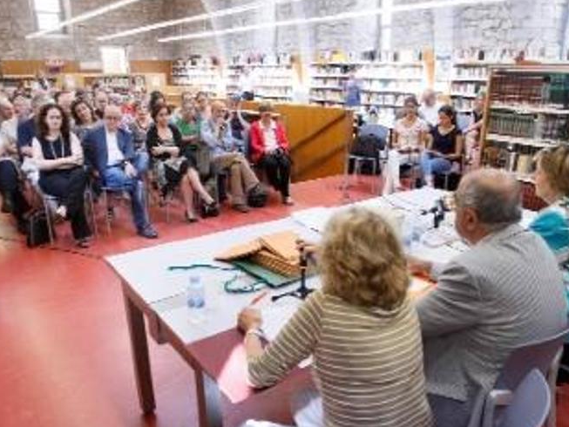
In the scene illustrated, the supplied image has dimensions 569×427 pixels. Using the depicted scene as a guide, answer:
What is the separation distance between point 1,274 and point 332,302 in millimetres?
3842

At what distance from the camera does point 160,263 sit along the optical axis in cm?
217

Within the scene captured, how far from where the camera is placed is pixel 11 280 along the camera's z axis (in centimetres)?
404

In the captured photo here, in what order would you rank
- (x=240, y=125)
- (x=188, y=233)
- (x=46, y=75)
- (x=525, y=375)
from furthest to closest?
1. (x=46, y=75)
2. (x=240, y=125)
3. (x=188, y=233)
4. (x=525, y=375)

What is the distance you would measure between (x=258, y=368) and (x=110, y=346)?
2.00 m

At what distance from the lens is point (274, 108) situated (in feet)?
24.9

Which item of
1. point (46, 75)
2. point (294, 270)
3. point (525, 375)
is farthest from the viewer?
point (46, 75)

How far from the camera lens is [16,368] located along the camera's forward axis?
280 cm

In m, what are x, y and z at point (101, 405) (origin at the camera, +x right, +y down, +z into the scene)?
(-0.88, 0.93, 2.46)

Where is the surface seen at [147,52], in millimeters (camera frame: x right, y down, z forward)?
(-5816, -6840, 21615)

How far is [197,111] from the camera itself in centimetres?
623

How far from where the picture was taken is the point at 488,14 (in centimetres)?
1034

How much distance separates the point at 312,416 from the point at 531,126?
439 centimetres

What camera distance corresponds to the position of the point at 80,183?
184 inches

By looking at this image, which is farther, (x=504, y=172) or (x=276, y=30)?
(x=276, y=30)

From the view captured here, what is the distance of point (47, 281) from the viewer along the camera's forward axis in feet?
13.1

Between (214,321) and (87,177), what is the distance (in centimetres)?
362

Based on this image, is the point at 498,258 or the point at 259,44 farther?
the point at 259,44

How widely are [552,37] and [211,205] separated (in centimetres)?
770

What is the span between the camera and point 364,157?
22.5 ft

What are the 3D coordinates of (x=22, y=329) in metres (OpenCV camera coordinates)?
(-1.66, 0.74, 3.23)

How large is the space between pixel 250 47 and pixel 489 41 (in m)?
9.04
